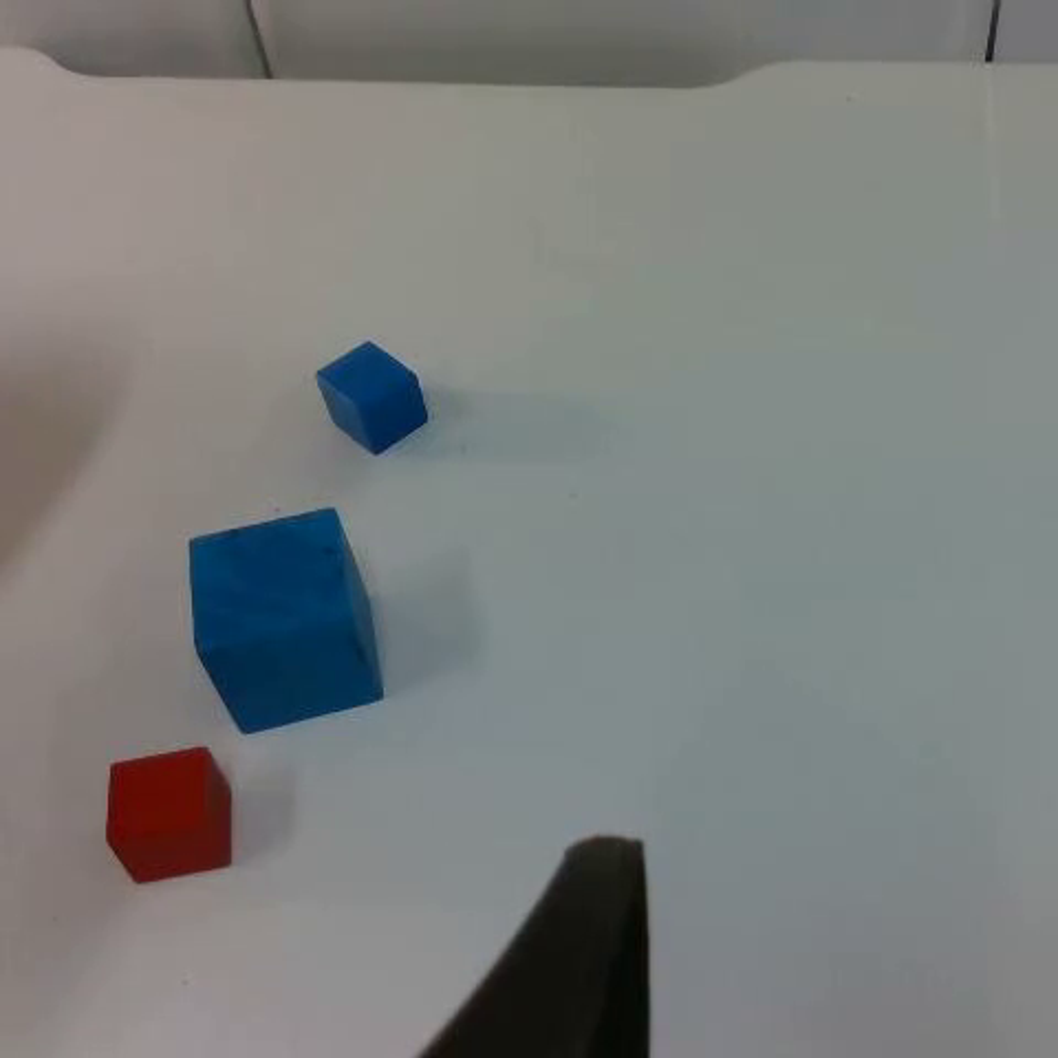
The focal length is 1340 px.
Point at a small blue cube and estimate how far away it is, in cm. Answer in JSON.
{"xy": [371, 395], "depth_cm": 52.8}
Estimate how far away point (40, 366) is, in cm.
58.6
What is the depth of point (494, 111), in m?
0.710
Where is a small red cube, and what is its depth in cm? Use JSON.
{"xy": [170, 812], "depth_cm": 40.9}
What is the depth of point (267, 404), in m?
0.568
